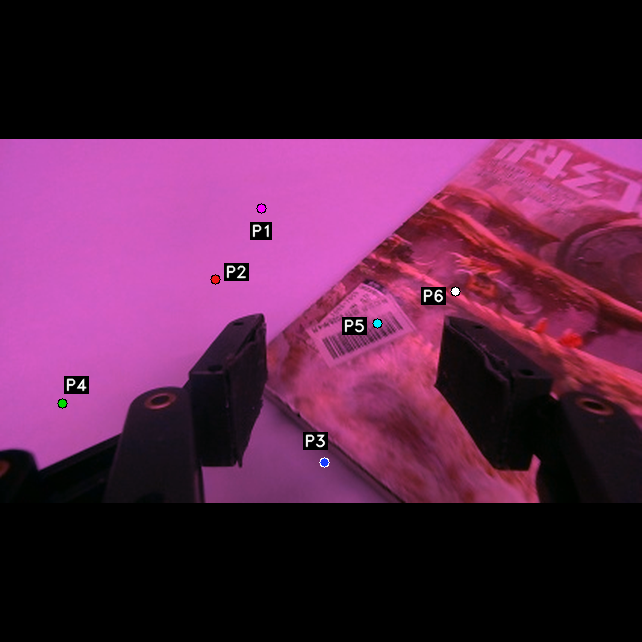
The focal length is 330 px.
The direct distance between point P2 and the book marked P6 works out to 10.5 cm.
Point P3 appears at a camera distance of 10.7 cm.
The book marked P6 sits 14.1 cm from the camera.
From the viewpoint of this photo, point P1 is 17.8 cm away.
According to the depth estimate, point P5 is 13.4 cm from the camera.
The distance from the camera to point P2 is 14.8 cm.
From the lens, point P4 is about 11.2 cm away.
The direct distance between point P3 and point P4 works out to 9.2 cm.
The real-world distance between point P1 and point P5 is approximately 9.4 cm.
